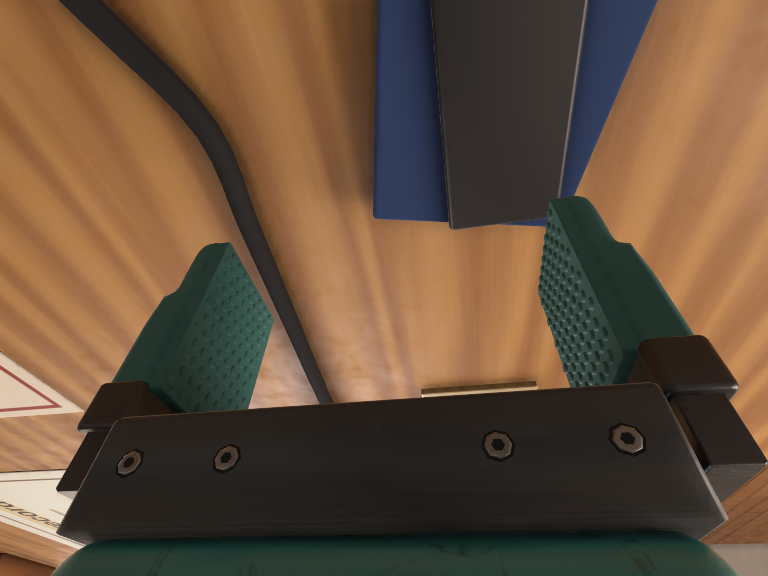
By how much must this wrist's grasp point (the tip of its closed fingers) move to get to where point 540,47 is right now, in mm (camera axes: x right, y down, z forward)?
(72, -108, 61)

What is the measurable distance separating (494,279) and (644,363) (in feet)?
0.900

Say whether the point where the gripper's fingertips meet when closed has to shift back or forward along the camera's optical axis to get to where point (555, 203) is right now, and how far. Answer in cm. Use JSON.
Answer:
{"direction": "back", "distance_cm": 2.2}

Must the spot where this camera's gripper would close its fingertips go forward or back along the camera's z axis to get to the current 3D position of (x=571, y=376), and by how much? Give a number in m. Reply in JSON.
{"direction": "back", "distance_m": 0.024}

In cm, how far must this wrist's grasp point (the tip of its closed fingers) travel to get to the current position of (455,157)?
12.9

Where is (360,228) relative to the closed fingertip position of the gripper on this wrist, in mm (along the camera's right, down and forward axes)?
(-20, -39, 176)

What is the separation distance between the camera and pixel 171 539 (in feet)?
0.200

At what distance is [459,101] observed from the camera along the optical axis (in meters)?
0.211

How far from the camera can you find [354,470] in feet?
0.199

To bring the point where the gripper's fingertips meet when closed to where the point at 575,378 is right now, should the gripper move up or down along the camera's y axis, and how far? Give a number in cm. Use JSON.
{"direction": "down", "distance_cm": 3.0}

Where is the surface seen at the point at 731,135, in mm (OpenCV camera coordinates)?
(216, -95, 250)

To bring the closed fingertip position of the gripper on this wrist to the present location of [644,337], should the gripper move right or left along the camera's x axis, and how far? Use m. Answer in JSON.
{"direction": "right", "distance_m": 0.046}

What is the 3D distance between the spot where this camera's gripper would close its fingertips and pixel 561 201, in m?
0.054

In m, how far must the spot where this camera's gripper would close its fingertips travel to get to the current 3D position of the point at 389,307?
0.241

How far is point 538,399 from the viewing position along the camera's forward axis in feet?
0.207

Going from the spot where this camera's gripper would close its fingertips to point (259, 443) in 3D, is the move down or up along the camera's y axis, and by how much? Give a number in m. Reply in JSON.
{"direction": "down", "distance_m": 0.032}

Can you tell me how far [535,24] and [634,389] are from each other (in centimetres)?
18.7

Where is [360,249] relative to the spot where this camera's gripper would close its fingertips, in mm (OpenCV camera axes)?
(-21, -24, 191)

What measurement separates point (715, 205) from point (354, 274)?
10.65 inches

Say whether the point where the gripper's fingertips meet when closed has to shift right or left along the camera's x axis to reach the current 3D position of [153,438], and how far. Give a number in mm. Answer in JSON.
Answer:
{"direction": "left", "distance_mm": 43}
